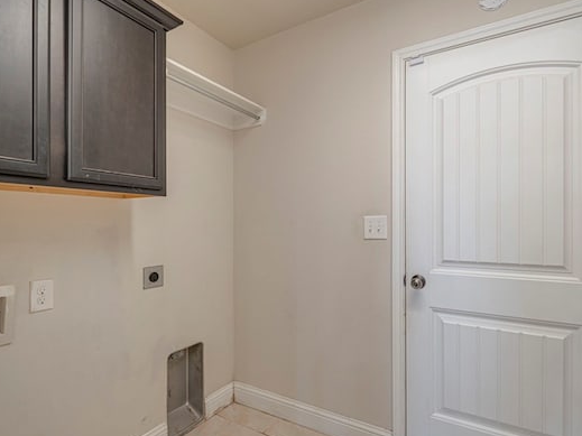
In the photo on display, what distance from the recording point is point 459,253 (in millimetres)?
1582

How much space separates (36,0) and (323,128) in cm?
136

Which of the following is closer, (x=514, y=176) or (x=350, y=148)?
(x=514, y=176)

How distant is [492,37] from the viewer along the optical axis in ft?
4.90

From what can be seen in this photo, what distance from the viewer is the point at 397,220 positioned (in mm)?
1713

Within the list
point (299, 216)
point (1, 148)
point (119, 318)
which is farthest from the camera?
point (299, 216)

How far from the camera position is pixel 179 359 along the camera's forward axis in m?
2.09

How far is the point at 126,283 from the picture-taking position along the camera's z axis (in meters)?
1.69

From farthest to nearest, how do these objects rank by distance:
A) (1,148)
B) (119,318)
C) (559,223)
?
(119,318), (559,223), (1,148)

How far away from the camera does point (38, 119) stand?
1.04 meters

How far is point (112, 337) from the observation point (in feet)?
5.35

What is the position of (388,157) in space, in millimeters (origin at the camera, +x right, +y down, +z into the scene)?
(517, -321, 1750)

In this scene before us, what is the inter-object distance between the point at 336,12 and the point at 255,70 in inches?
25.1

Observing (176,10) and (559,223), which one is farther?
(176,10)

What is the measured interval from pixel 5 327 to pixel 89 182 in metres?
0.66

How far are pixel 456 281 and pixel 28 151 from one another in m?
1.76

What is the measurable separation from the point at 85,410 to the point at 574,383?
2101 millimetres

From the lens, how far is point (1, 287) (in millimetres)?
1261

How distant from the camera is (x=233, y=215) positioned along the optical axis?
2350mm

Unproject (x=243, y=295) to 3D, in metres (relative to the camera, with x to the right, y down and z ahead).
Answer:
(-0.32, 0.53, 2.30)

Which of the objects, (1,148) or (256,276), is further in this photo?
(256,276)

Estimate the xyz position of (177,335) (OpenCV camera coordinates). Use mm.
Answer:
(-658, 685, 1959)

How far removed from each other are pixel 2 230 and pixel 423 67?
6.45ft
